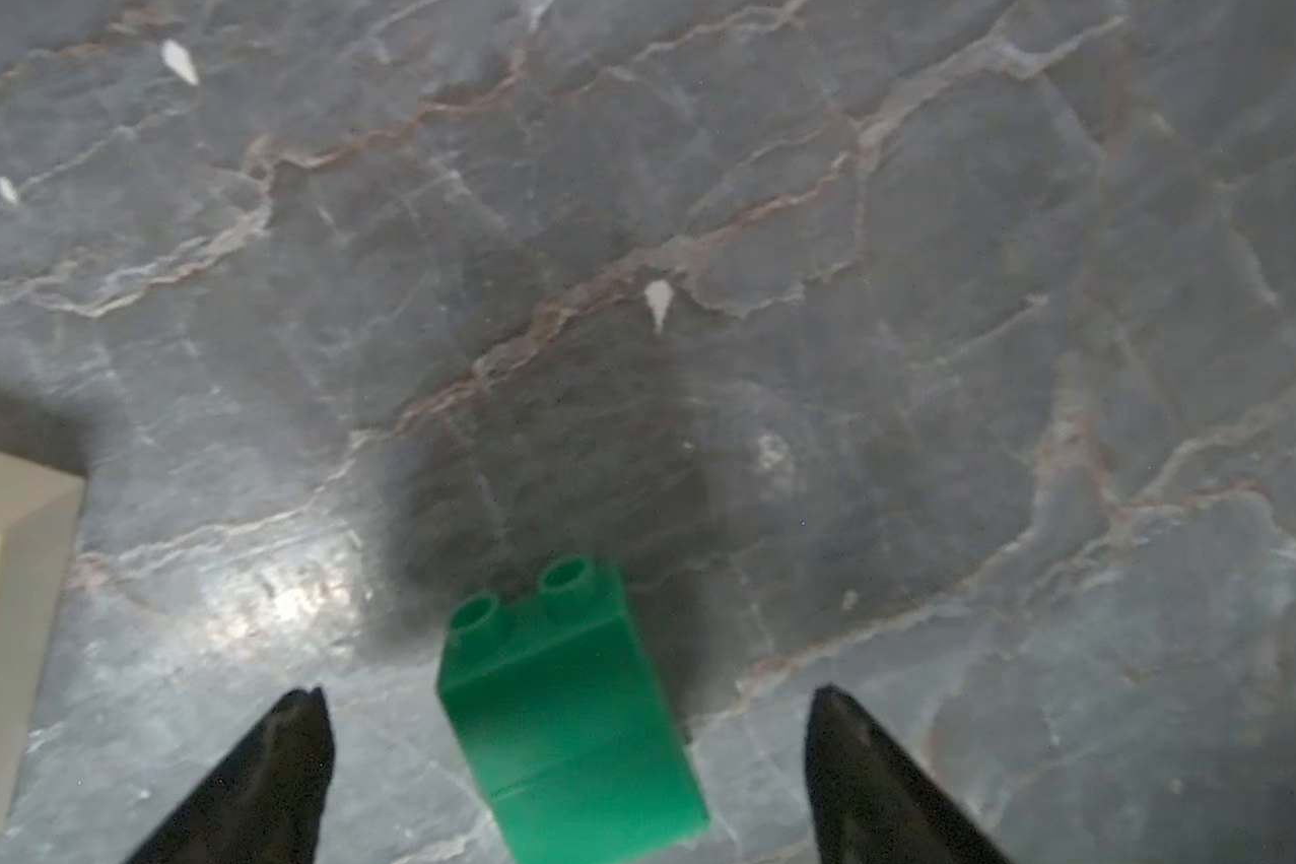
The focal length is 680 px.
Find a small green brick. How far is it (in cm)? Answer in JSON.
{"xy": [547, 688], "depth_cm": 10.1}
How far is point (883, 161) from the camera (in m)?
0.108
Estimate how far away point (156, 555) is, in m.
0.113
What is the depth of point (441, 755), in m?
0.122
